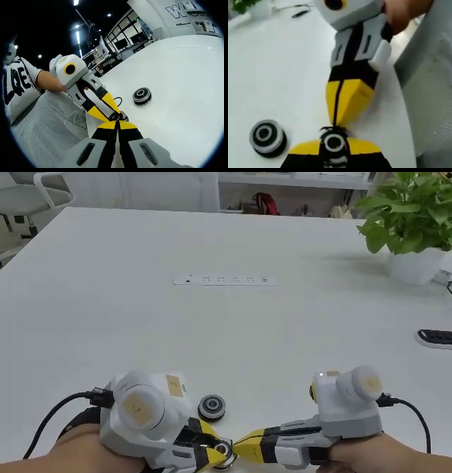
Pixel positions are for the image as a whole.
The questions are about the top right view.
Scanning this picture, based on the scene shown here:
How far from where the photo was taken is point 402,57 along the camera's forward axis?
0.250 m

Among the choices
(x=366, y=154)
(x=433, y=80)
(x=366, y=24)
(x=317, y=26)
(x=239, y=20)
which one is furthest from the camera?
(x=239, y=20)

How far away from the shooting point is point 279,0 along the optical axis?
1161 millimetres

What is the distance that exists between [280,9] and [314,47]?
705 mm

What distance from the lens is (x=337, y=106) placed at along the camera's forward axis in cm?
13.6

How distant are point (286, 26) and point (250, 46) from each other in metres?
0.160

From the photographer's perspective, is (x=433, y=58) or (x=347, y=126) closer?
(x=347, y=126)

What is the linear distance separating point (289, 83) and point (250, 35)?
14.72 inches

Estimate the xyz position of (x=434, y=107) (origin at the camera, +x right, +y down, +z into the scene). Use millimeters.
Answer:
(138, 36, 165)

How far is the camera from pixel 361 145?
96mm

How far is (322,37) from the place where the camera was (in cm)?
34.6

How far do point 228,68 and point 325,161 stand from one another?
0.314 metres

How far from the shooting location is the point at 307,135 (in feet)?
0.490

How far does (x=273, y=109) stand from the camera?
175mm

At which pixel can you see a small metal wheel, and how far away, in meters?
(332, 143), 0.125 meters

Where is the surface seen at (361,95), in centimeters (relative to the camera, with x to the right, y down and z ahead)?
(2.1, 1.1, 13.1)

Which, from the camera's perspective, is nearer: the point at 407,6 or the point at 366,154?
the point at 366,154

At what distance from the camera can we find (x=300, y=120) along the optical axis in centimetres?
16.4
